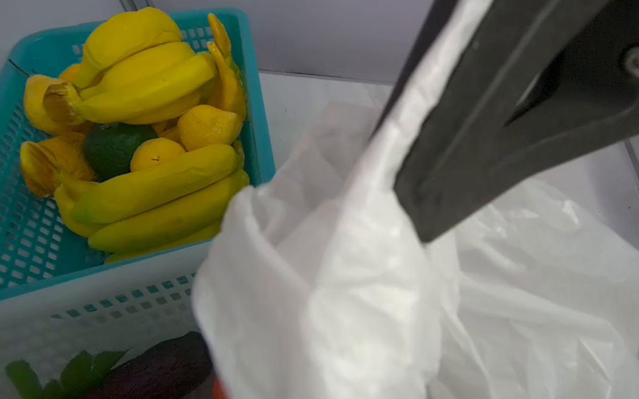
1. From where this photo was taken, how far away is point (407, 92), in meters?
0.054 m.
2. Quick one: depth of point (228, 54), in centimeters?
45.0 cm.
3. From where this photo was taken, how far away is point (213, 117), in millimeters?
396 mm.
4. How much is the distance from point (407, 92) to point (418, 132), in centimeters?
0.6 cm.
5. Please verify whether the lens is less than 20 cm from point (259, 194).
Yes.
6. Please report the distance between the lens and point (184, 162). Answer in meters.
0.354 m.
